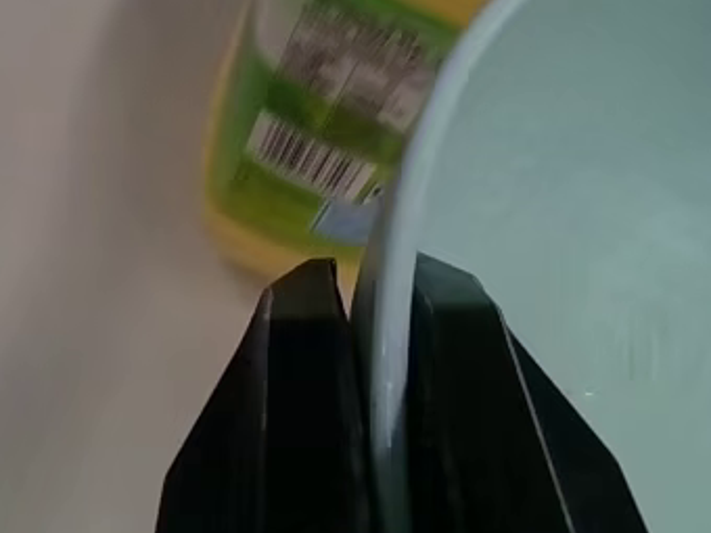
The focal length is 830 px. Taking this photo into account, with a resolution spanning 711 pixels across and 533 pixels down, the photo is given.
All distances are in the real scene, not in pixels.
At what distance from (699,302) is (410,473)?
91 millimetres

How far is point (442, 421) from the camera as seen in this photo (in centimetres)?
6.4

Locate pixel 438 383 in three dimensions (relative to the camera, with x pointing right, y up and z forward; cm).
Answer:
(0.7, -0.9, 6.7)

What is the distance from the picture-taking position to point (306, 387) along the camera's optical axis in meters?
0.07

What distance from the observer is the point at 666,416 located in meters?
0.13

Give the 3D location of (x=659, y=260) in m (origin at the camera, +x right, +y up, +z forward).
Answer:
(0.050, 0.001, 0.139)

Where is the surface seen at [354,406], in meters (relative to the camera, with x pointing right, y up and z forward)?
(0.000, -0.011, 0.064)

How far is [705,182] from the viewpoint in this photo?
14.0 centimetres

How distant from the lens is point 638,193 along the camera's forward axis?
0.14 m

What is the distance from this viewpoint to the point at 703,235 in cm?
14.2

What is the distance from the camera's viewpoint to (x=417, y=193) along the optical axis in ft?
0.25

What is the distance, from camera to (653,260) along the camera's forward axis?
13.8 cm

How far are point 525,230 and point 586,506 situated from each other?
0.221 ft

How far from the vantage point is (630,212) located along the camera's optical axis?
136 millimetres
